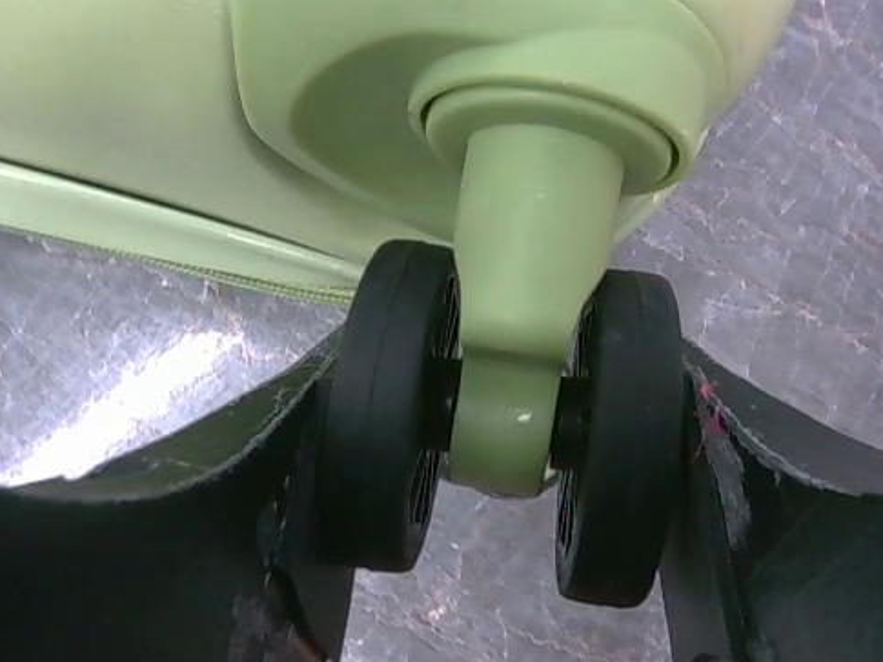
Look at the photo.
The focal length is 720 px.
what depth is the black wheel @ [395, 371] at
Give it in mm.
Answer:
101
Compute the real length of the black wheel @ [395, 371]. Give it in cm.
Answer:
4.9
